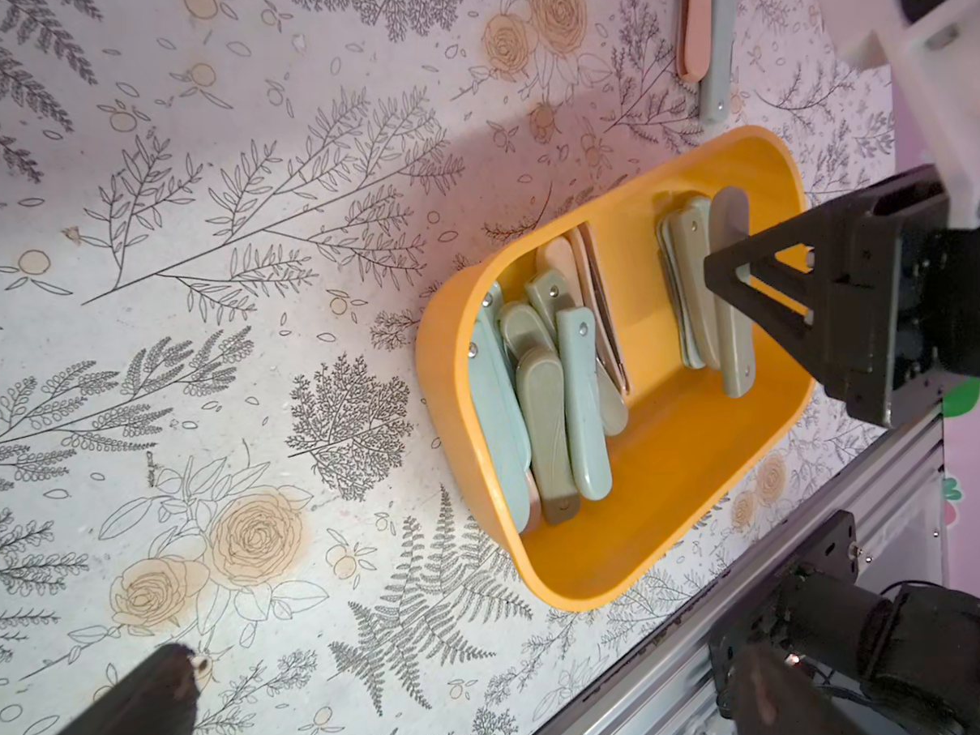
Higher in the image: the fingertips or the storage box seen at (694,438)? In the image, the storage box seen at (694,438) appears higher than the fingertips.
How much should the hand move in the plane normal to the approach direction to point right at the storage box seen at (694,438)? To line the gripper up with the storage box seen at (694,438) in its own frame, it should move 13.2 centimeters right and 10.1 centimeters down.
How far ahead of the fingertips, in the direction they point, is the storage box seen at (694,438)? The forward distance from the fingertips along the gripper's pointing direction to the storage box is 21.0 centimeters.
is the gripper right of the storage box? no
